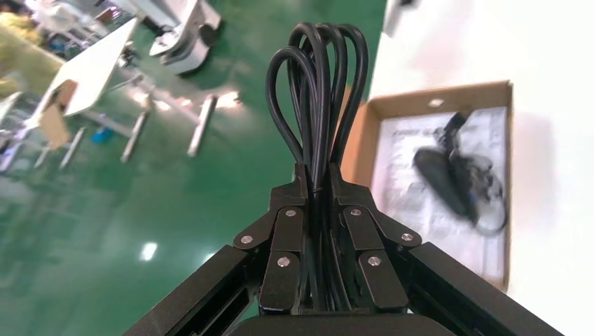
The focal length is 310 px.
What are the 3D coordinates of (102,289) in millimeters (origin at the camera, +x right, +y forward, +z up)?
(-1380, 2135, -834)

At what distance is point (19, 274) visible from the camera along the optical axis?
280.0 cm

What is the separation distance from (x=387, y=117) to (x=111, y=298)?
230.6 centimetres

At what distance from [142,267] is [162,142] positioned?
100.7 centimetres

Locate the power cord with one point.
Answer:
(318,91)

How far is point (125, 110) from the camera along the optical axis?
3.150 meters

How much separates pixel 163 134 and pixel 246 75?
2.860ft

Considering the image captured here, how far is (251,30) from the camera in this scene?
249.8cm

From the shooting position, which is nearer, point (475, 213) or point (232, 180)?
point (475, 213)

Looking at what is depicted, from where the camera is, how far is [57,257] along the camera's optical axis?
260.4 centimetres

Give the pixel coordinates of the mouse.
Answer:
[442, 182]

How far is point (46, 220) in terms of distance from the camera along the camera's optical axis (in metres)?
3.001

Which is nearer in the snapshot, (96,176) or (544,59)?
(544,59)

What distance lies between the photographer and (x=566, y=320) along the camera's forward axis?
29.5cm

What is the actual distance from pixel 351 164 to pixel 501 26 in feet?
1.001

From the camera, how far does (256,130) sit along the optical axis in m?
2.001

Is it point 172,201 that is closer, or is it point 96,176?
point 172,201

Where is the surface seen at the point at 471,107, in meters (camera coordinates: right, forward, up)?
(0.237, 0.414, 0.088)

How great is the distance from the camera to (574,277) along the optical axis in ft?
0.993
